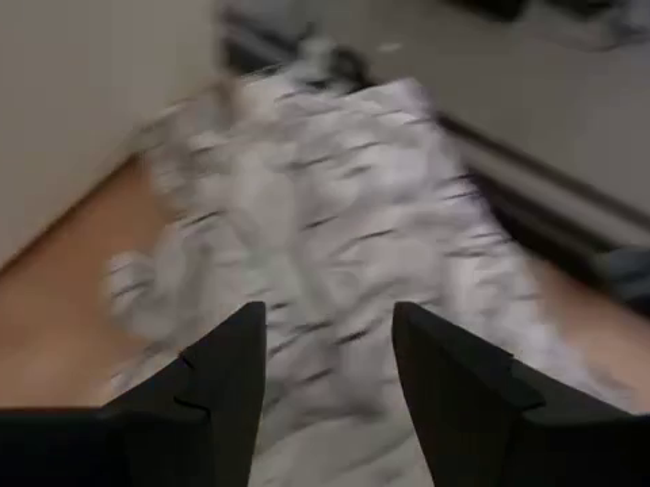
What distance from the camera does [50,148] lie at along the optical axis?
0.650ft

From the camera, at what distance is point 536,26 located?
377 millimetres

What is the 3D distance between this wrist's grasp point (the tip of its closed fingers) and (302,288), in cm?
5.1

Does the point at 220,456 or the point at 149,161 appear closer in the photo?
the point at 220,456

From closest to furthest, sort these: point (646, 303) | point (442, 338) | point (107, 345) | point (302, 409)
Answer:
point (442, 338), point (302, 409), point (107, 345), point (646, 303)

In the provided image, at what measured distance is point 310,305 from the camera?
0.517ft

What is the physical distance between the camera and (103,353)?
186 mm

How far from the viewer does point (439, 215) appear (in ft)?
0.595

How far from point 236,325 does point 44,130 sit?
16.6 cm

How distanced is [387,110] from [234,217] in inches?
3.53

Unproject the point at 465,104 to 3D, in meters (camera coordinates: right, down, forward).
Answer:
(0.094, -0.094, 0.307)

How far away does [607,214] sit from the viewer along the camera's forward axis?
0.266 metres

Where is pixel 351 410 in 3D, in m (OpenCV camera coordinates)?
(0.009, 0.057, 0.150)

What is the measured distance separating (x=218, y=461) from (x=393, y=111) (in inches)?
6.95

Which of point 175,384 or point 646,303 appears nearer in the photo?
point 175,384

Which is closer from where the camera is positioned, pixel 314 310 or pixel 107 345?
pixel 314 310

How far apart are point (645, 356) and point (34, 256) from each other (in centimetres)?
29.8

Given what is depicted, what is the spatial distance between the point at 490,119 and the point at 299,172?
0.181m

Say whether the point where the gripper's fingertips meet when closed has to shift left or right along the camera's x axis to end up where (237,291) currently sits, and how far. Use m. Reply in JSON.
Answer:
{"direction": "left", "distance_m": 0.033}

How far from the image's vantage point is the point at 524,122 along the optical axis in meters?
0.306

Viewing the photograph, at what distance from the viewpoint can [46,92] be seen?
0.592 ft

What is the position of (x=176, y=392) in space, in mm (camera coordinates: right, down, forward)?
(-21, 21, 60)

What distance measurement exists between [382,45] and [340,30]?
35 mm

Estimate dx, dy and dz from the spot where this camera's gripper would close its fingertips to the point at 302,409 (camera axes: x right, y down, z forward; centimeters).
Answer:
(-0.8, 3.8, 4.0)

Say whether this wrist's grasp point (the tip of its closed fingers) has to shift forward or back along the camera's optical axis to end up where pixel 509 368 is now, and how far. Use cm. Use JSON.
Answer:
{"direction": "back", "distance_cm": 3.6}

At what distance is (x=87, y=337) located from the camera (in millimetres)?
188

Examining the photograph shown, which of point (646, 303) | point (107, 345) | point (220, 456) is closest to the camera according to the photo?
point (220, 456)
